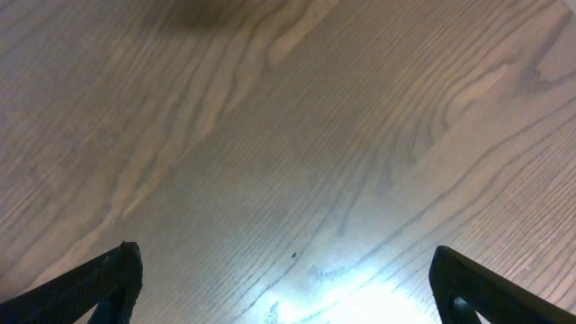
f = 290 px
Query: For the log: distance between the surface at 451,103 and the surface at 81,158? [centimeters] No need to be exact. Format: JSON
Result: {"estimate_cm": 40}
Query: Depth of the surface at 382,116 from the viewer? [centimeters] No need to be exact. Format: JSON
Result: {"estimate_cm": 31}
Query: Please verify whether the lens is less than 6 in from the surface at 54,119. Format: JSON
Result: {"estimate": false}
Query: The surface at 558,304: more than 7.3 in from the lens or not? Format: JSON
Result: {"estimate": true}
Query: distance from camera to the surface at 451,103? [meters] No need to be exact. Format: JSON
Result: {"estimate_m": 0.32}
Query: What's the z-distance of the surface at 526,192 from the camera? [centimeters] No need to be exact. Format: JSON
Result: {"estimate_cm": 33}
